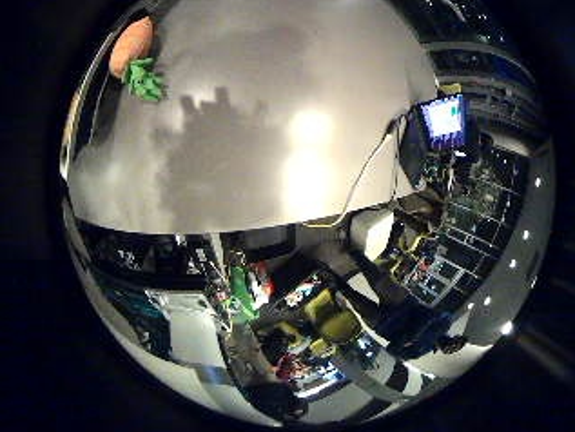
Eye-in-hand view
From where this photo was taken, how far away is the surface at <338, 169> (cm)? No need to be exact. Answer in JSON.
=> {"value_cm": 27}
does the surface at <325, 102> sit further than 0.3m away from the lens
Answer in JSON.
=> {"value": false}
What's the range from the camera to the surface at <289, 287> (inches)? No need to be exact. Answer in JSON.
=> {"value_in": 44}
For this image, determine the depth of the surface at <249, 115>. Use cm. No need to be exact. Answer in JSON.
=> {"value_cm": 16}
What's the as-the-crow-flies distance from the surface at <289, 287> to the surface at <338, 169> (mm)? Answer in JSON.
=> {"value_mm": 1108}
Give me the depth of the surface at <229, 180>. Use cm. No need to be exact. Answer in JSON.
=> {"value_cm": 20}
